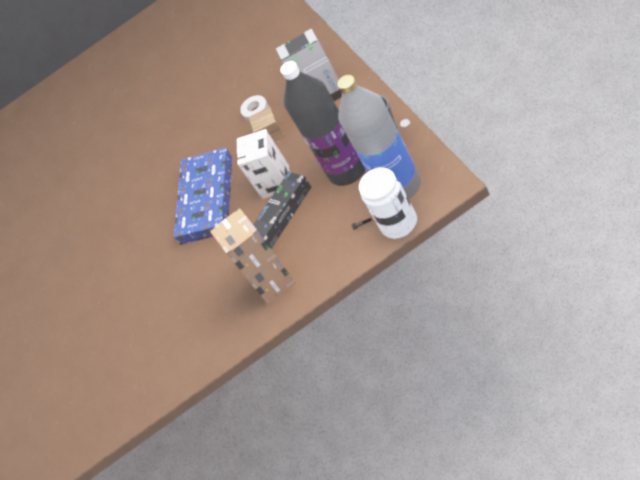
Say which is nearer to the lens: the jar at (388, 203) or the block at (267, 123).
jar

Say which is nearer to the lens: the surface at (279, 88) or the surface at (493, 260).
surface at (279, 88)

Say which is nearer to the lens: the box at (202, 195) or the surface at (607, 72).
box at (202, 195)

Say which is nearer to the lens: the surface at (332, 7) or the surface at (249, 100).
surface at (249, 100)

Distance of the surface at (426, 337) from the lens (m)? No need to be exact. Digits only.
2.9

Find the depth of the surface at (535, 70). Report lengths in m. No need to be exact. Digits only.
3.4

How far is the jar at (388, 203) from the block at (267, 123) (m)? No need to be exact. Digits only.
0.4

In the actual world, the box at (202, 195) is how far from the surface at (426, 337) (m)? No need to be exact. Digits only.
1.0

